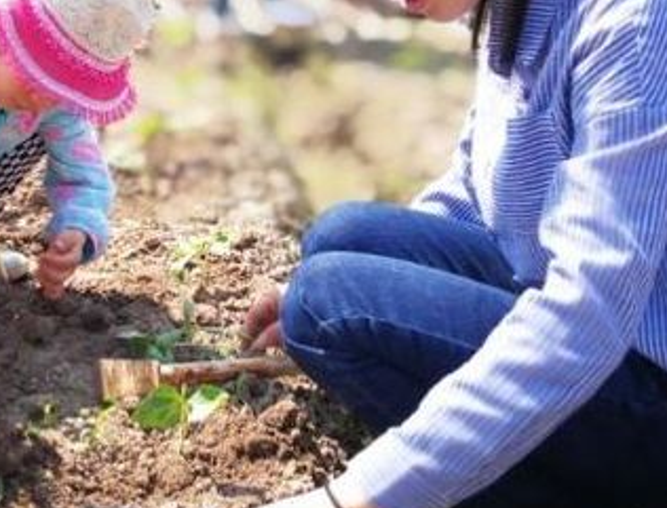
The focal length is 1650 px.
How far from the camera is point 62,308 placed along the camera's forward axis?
2930 millimetres

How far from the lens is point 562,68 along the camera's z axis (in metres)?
2.11

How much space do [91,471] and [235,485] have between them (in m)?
0.23

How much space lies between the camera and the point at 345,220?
2574 mm

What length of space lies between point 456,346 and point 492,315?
66 millimetres

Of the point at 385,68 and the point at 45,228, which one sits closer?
the point at 45,228

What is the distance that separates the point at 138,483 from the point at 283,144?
262 centimetres

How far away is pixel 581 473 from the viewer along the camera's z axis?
221 cm

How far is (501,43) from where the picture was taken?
2235 mm

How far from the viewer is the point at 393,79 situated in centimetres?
556

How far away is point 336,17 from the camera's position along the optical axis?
6126 mm

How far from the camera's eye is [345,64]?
5702 mm

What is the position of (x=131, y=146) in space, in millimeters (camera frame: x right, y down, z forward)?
(-536, -286, 4353)

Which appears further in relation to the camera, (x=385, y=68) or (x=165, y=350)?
(x=385, y=68)

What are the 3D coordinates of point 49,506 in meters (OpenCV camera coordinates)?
(-0.42, 0.37, 2.42)

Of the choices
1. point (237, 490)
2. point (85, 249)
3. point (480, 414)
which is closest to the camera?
point (480, 414)

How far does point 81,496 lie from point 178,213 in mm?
1373

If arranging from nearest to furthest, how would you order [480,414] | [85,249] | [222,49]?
[480,414], [85,249], [222,49]

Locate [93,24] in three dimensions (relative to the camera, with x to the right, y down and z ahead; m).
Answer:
(-0.39, -0.38, 2.66)

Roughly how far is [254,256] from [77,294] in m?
0.38

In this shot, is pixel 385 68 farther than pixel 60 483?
Yes

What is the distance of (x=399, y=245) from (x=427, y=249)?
1.7 inches

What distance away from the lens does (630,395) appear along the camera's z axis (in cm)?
215
